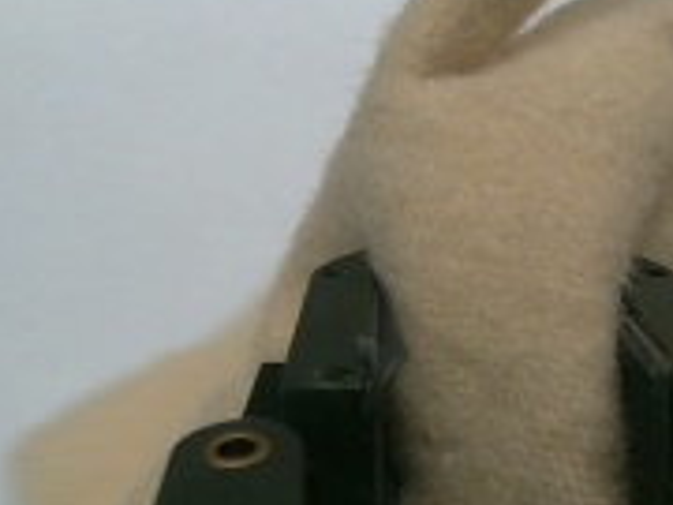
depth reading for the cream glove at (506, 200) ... 87 mm
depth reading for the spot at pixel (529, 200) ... 87 mm
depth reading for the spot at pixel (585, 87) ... 92 mm
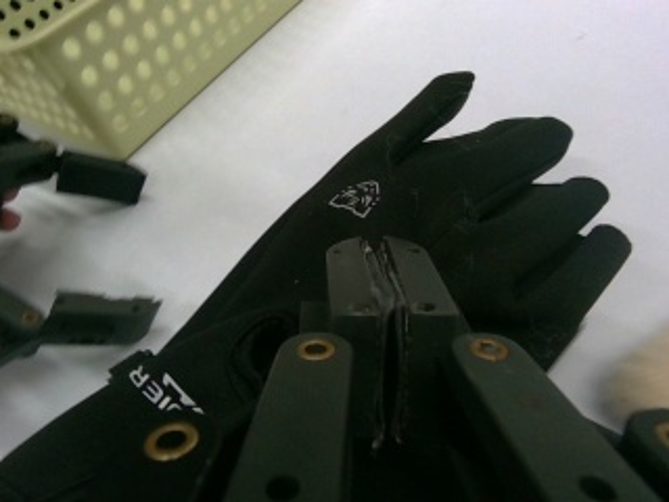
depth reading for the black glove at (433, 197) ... 165 mm
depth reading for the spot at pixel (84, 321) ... 171 mm
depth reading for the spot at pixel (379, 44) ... 301 mm
